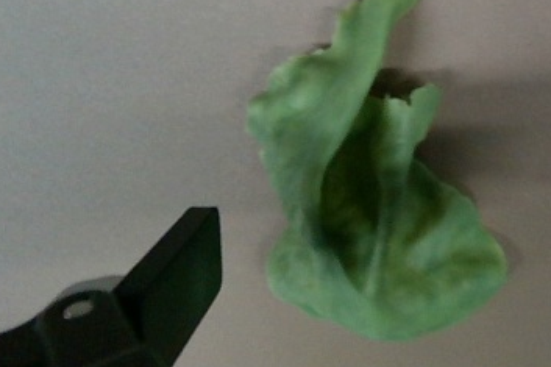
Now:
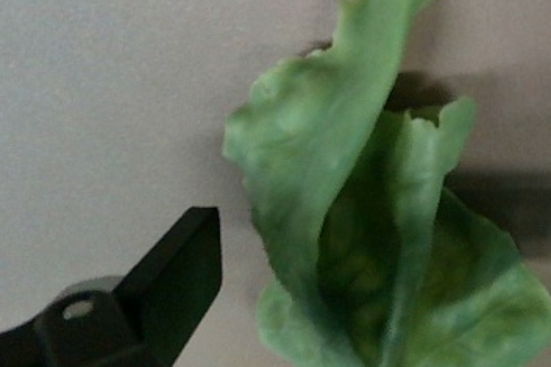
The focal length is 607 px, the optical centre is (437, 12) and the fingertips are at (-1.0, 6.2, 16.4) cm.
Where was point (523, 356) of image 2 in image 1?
[479, 295]
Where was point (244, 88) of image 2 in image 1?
[262, 79]
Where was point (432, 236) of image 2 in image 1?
[406, 191]
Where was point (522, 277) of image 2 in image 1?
[479, 235]
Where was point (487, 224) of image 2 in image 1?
[451, 190]
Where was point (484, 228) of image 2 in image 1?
[449, 193]
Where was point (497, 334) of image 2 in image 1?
[458, 276]
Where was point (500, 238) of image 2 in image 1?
[462, 202]
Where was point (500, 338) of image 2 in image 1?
[460, 279]
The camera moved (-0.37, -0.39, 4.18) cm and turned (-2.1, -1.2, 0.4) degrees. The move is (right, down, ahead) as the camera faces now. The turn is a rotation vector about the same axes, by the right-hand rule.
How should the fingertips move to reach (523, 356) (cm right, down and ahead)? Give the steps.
Same point in image 1: (479, 295)
Lens distortion: small
Without the rotation = (479, 295) rotated by (2.1, 1.2, -0.4) degrees = (493, 268)
Shift in y = 268 - 356 = -88 px
Pixels from centre = 268 - 12 = 256 px
Depth = (focal length * move down - pixels from centre * move ahead) / shift = (607 * (-0.39) - 256 * 4.18) / (-88) = (-236.73 - 1070.08) / (-88) = -1306.81 / (-88) = 14.9 cm
Right of the camera = (x - centre x) * depth / focal length = (523 - 437) * 14.9 / 607 = 2.1 cm
Down from the camera = (y - centre y) * depth / focal length = (356 - 12) * 14.9 / 607 = 8.4 cm
From the fingertips = (right, down, depth) - fingertips = (2.1, 8.4, 14.9) - (-1.0, 6.2, 16.4) = (3.1, 2.2, -1.5) cm
Between the fingers? no
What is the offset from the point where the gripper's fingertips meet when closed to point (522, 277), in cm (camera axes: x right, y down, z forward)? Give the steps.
Same point in image 1: (479, 235)
Lens distortion: small
Without the rotation = (479, 235) rotated by (2.1, 1.2, -0.4) degrees = (493, 210)
Shift in y = 210 - 277 = -67 px
Pixels from centre = 210 - 12 = 198 px
Depth = (focal length * move down - pixels from centre * move ahead) / shift = (607 * (-0.39) - 198 * 4.18) / (-67) = (-236.73 - 827.64) / (-67) = -1064.37 / (-67) = 15.9 cm
Right of the camera = (x - centre x) * depth / focal length = (522 - 437) * 15.9 / 607 = 2.2 cm
Down from the camera = (y - centre y) * depth / focal length = (277 - 12) * 15.9 / 607 = 6.9 cm
From the fingertips = (right, down, depth) - fingertips = (2.2, 6.9, 15.9) - (-1.0, 6.2, 16.4) = (3.2, 0.7, -0.5) cm
Between the fingers? maybe
